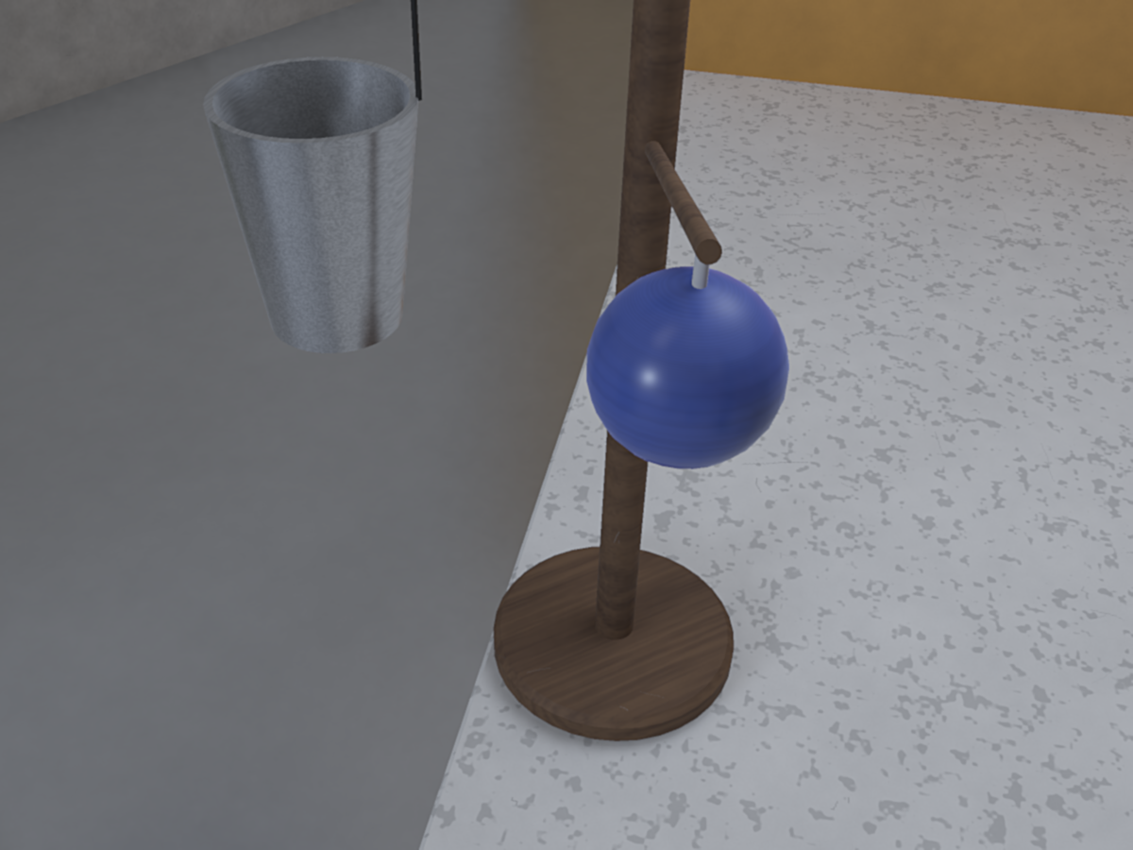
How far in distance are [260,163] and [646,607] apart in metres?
0.249

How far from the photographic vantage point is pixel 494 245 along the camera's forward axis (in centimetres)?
204.9

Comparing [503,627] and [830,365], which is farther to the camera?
[830,365]

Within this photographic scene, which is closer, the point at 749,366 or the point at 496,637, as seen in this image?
the point at 749,366

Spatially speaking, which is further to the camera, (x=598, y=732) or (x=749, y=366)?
(x=598, y=732)

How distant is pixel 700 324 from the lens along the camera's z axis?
0.233 meters

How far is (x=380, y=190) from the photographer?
0.402 metres

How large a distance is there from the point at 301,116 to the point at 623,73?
2335 millimetres

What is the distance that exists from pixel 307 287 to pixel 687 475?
25.4 cm

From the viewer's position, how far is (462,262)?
2.001 m

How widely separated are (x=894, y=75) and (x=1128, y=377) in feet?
1.349

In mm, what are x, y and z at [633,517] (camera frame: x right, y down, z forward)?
(26, 36, 458)

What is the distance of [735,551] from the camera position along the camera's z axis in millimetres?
565

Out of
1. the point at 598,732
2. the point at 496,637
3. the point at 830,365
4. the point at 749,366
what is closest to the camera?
the point at 749,366

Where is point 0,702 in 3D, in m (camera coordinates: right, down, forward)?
(-0.602, 0.295, 1.264)

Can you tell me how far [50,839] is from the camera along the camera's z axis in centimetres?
114.0

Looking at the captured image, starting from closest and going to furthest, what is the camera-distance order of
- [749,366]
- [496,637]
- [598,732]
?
[749,366] → [598,732] → [496,637]

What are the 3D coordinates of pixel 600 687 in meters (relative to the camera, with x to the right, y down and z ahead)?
(0.014, 0.106, 0.481)

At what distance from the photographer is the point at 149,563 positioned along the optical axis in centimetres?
143.1

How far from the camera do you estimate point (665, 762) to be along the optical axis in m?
0.470

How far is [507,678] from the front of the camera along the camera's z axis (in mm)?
489

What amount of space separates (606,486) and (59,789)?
3.143 ft

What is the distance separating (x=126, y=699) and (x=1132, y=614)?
1.052 metres
